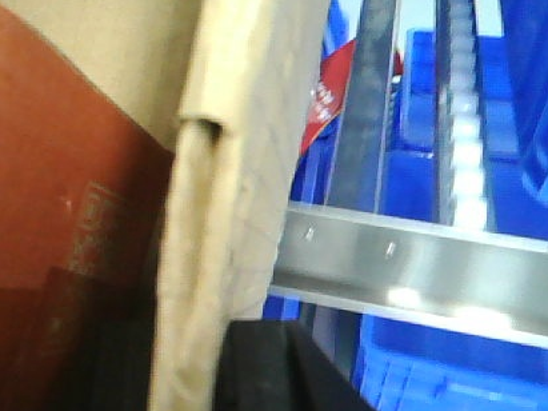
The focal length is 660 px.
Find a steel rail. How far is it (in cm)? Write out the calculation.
Location: (431, 258)
Edges: (443, 329), (459, 231)
Size in pixels = sqrt((459 - 443)**2 + (329 - 231)**2) = 99 px
True size ~ 7.2 cm
Distance = focal length * true size / size in pixels = 660 * 7.2 / 99 = 48.0 cm
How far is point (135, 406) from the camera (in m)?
0.09
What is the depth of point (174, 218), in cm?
8.3
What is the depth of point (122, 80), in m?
0.28
